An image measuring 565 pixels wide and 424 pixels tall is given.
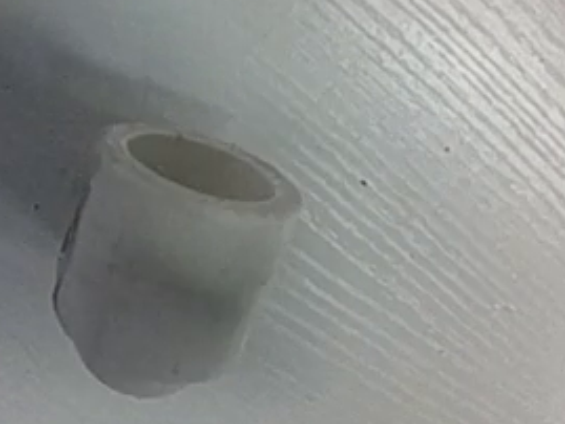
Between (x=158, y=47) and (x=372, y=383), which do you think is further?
(x=372, y=383)

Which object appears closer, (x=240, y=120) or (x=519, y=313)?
(x=240, y=120)

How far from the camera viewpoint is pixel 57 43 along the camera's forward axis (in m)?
0.138

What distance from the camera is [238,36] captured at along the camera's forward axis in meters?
0.142

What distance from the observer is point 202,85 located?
14.5 centimetres

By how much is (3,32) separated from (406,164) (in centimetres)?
9.1

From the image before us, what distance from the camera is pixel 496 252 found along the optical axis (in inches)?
6.62

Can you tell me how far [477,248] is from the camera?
0.167 m

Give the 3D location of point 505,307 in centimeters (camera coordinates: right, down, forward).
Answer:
(5.6, 2.4, 17.5)

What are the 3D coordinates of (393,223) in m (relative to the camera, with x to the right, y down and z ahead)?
(0.025, 0.003, 0.162)

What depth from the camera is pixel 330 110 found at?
150 mm

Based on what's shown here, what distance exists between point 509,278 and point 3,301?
0.123 metres

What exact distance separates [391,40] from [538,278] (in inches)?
2.84

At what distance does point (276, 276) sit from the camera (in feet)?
0.540

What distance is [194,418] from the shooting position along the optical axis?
18.0 cm

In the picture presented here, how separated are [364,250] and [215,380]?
50 millimetres

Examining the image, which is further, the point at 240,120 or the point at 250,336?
the point at 250,336

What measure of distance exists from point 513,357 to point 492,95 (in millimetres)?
72

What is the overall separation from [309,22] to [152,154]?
0.042 metres

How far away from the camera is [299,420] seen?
0.183 m

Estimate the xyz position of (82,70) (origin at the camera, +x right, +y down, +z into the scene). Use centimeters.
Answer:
(-4.1, -2.9, 14.1)
